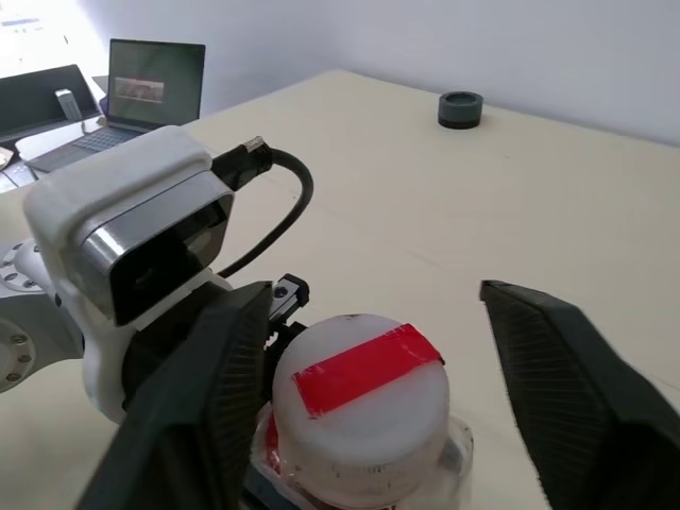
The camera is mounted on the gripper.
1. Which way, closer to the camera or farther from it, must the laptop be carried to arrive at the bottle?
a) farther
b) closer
b
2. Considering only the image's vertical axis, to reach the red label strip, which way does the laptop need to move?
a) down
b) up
a
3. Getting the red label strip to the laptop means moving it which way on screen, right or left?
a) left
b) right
a
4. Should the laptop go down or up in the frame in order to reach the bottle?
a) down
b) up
a
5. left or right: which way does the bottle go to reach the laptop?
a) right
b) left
b
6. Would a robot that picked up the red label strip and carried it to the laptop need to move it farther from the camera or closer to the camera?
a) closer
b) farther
b
